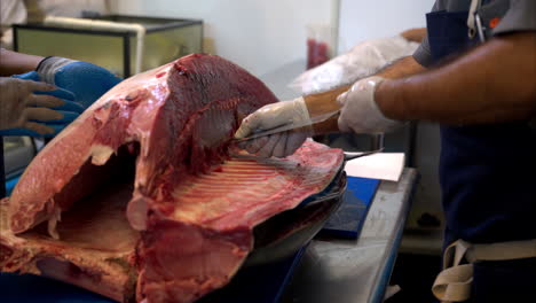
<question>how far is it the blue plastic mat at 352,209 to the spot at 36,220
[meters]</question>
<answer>0.67</answer>
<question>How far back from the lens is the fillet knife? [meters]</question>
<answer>1.52</answer>
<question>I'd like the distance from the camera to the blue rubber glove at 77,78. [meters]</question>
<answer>1.65</answer>
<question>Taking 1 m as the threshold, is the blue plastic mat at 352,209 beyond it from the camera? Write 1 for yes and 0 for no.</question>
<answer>1</answer>
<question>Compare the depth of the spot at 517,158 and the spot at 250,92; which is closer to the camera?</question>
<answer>spot at 517,158</answer>
